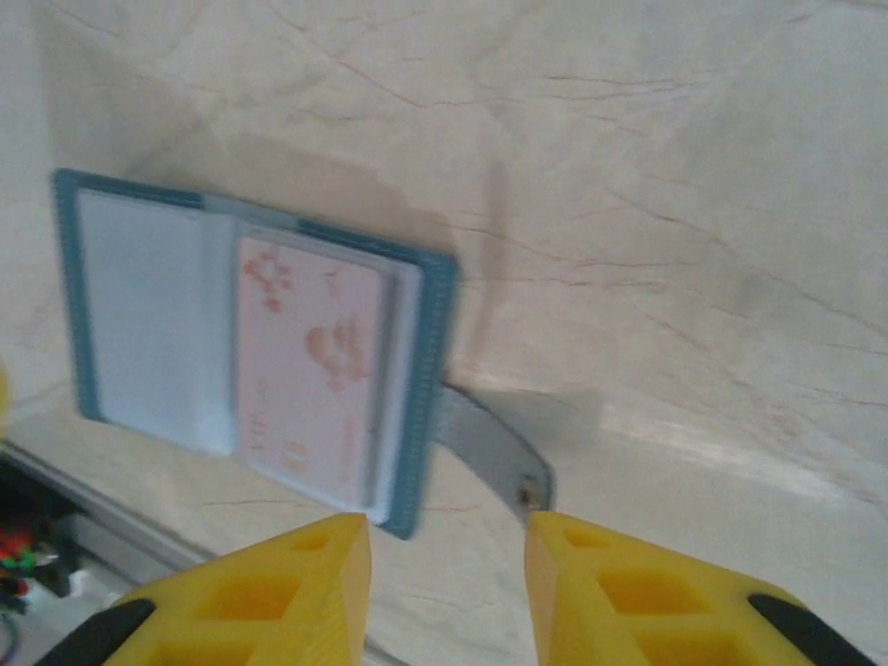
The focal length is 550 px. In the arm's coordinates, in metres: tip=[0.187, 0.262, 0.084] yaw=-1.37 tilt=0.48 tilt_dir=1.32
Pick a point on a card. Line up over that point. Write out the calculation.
Card: at (310, 308)
Going straight down, the gripper lands at: (554, 395)
Error right in the picture ≈ -0.078 m
Error up in the picture ≈ 0.022 m
Picture right, in the arm's axes = (cos(yaw), sin(yaw)) = (cos(-1.37), sin(-1.37)) = (0.199, -0.980)
Picture up, in the arm's axes = (-sin(yaw), cos(yaw)) = (0.980, 0.199)
Move = error right × picture right + error up × picture up = -0.078 × (0.199, -0.980) + 0.022 × (0.980, 0.199) = (0.006, 0.081) m
New position = tip + move = (0.187, 0.262) + (0.006, 0.081) = (0.193, 0.343) m
Distance to move = √(0.006² + 0.081²) = 0.081 m
Already lined up (within 0.02 m)? 0.081 ≥ 0.02, so no
